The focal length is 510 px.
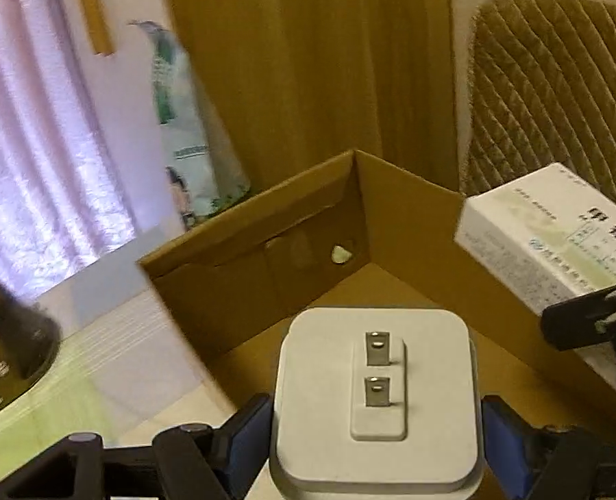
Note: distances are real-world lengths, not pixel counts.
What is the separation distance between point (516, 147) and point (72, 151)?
113.3cm

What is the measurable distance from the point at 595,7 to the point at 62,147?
4.209 feet

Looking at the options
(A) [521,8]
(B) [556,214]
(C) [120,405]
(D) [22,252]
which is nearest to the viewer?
(B) [556,214]

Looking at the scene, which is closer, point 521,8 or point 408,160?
point 521,8

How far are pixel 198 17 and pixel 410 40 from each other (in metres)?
0.383

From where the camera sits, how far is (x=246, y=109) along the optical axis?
684mm

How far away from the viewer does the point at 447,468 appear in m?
0.116

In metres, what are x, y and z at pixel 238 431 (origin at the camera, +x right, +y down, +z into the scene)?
(-0.017, 0.042, 0.113)

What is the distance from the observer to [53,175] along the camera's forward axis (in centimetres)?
130.1

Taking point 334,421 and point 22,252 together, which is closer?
point 334,421

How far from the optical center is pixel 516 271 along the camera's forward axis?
199mm

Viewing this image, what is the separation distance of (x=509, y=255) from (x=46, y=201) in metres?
1.405

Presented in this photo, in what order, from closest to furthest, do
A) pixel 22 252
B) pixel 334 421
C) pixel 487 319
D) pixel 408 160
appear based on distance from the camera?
pixel 334 421 → pixel 487 319 → pixel 408 160 → pixel 22 252

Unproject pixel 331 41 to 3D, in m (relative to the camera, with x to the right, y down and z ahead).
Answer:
(0.028, -0.310, 0.716)

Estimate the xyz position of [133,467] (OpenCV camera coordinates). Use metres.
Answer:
(-0.036, 0.042, 0.090)

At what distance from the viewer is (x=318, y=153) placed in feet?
2.593

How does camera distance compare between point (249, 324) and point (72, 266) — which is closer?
point (249, 324)

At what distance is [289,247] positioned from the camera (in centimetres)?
44.1

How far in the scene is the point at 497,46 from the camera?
71.5 centimetres

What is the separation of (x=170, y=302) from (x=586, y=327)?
0.316 meters

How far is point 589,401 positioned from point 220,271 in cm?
30.4

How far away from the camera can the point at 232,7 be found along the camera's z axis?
60.7cm

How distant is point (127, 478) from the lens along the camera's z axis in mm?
90
